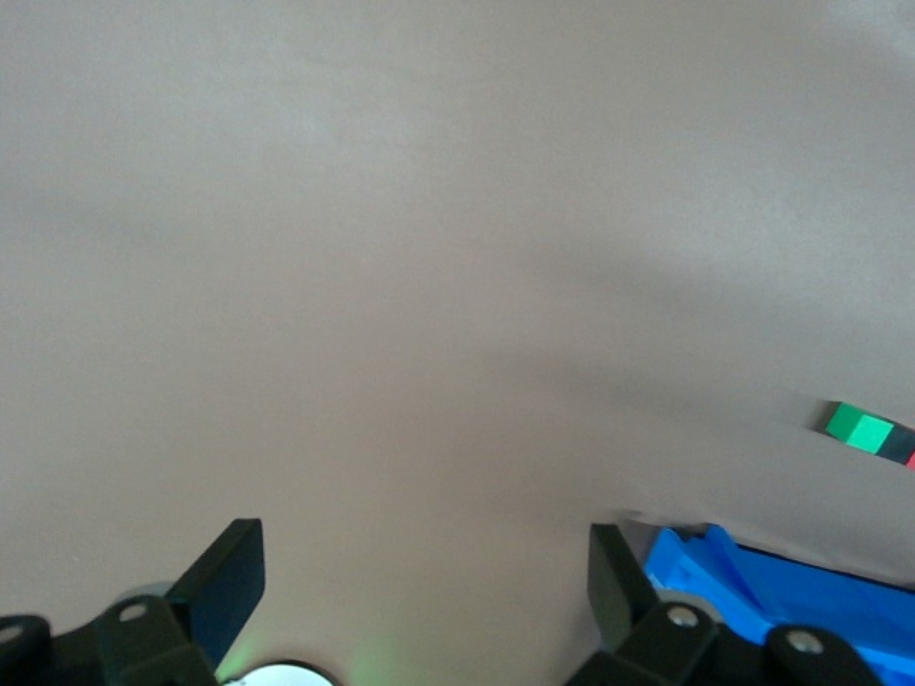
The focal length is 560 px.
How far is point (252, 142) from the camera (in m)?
0.500
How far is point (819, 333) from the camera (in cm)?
54.2
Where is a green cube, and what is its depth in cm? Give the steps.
Location: (859, 429)
Endpoints: (851, 446), (865, 413)
Span in pixels = √((865 - 851)² + (446 - 413)²) = 36 px
True span ≈ 3.5 cm
Depth = focal length × true span / span in pixels = 560 × 3.5 / 36 = 54.4 cm
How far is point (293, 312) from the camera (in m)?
0.544
